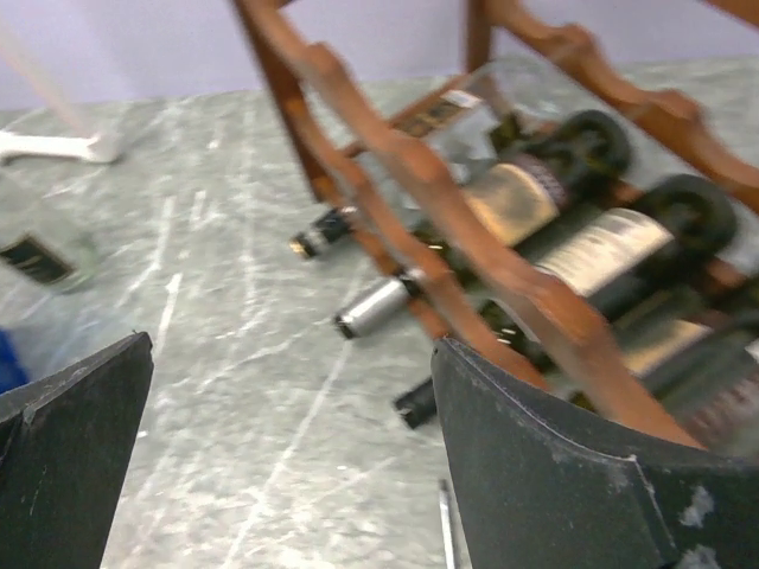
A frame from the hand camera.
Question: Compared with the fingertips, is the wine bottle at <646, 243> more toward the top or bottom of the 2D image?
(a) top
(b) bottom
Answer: a

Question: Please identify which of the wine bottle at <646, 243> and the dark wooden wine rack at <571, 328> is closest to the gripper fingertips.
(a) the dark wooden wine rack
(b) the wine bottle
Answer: a

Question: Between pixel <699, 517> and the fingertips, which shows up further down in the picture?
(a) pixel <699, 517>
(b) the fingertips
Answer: a

